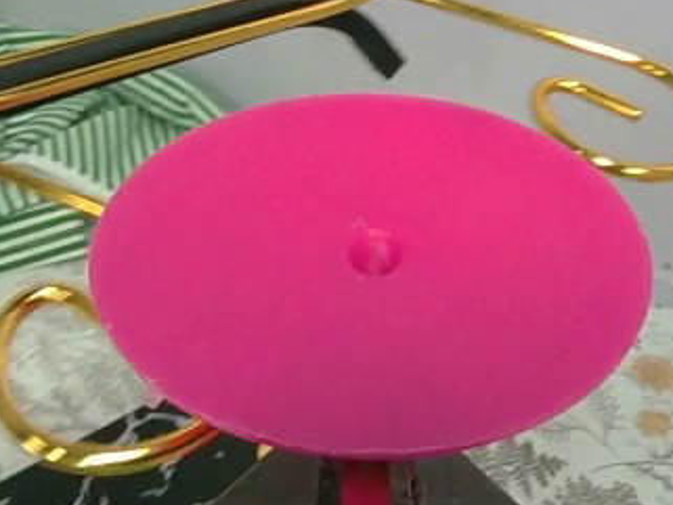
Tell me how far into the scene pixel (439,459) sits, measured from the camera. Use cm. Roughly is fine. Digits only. 10
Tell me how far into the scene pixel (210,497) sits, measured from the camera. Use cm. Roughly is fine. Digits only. 42
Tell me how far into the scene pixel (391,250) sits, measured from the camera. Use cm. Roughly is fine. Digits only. 11
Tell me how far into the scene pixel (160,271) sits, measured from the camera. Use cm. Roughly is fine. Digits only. 11
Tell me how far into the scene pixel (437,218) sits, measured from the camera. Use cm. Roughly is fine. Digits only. 12
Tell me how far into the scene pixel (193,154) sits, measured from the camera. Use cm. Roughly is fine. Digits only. 13
